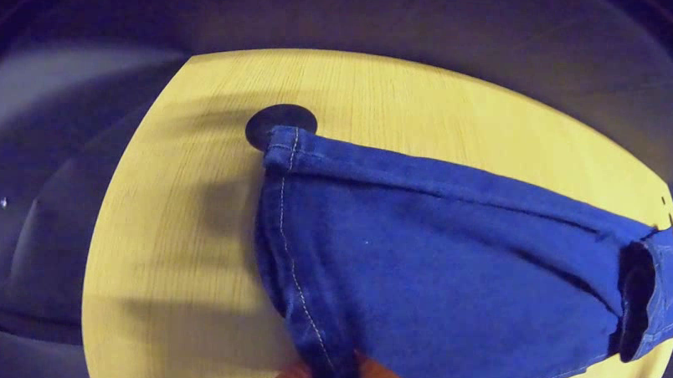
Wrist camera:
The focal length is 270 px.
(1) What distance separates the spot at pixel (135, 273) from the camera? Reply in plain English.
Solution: Looks like 139 millimeters.
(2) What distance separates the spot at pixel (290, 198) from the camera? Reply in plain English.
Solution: Looks like 171 millimeters.
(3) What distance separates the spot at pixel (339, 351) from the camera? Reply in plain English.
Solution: Looks like 120 millimeters.
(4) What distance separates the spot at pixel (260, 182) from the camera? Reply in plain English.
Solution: Looks like 180 millimeters.
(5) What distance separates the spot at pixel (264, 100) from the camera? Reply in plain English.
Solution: Looks like 216 millimeters.
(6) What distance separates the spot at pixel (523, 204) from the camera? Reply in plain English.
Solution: Looks like 184 millimeters.
